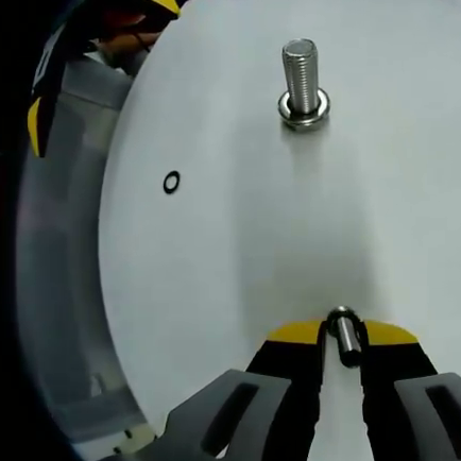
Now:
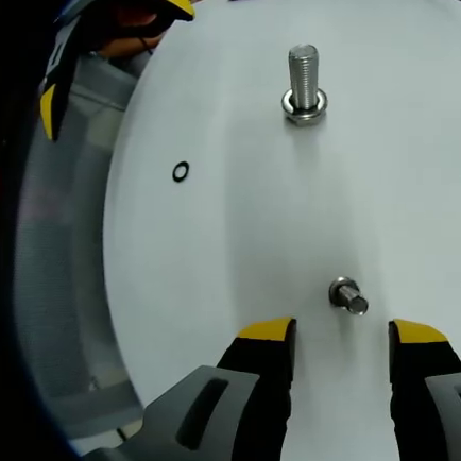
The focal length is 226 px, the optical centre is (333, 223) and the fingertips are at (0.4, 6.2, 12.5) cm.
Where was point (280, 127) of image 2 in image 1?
[278, 134]
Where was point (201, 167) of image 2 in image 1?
[194, 176]
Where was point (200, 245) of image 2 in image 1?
[194, 261]
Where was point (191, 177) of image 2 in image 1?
[183, 189]
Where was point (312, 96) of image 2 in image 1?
[312, 98]
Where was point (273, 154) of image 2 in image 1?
[270, 164]
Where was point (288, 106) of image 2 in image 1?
[285, 111]
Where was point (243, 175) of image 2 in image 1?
[238, 187]
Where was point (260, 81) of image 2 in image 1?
[260, 84]
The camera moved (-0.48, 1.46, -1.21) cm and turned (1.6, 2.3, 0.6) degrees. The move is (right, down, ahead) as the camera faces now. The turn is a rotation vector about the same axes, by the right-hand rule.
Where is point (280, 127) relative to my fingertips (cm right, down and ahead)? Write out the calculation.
Same point in image 1: (278, 134)
Lens distortion: noticeable, but triangulation still works here
With the camera's turn undone = (278, 134) rotated by (-1.6, -2.3, -0.6) degrees = (268, 141)
Disparity in y = 141 - 127 = 14 px
Pixels from centre = 141 - 223 = -82 px
Depth = (focal length × move down - pixels from centre × move ahead) / disparity = (226 × 1.46 - (-82) × (-1.21)) / 14 = (329.96 - 99.22) / 14 = 230.74 / 14 = 16.5 cm
Right of the camera ≈ -4.2 cm
Down from the camera ≈ -7.6 cm
Offset = (right, down, depth) - fingertips = (-4.2, -7.6, 16.5) - (0.4, 6.2, 12.5) = (-4.6, -13.8, 4.0) cm
Between the fingers? no
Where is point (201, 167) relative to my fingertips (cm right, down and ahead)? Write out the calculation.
Same point in image 1: (194, 176)
Lens distortion: noticeable, but triangulation still works here
With the camera's turn undone = (194, 176) rotated by (-1.6, -2.3, -0.6) degrees = (182, 183)
Disparity in x = 182 - 201 = -19 px
Pixels from centre = 182 - 333 = -151 px
Depth = (focal length × move right - pixels from centre × move ahead) / disparity = (226 × (-0.48) - (-151) × (-1.21)) / (-19) = (-108.48 - 182.71) / (-19) = -291.19 / (-19) = 15.3 cm
Right of the camera ≈ -10.4 cm
Down from the camera ≈ -4.5 cm
Offset = (right, down, depth) - fingertips = (-10.4, -4.5, 15.3) - (0.4, 6.2, 12.5) = (-10.8, -10.7, 2.8) cm
Between the fingers? no
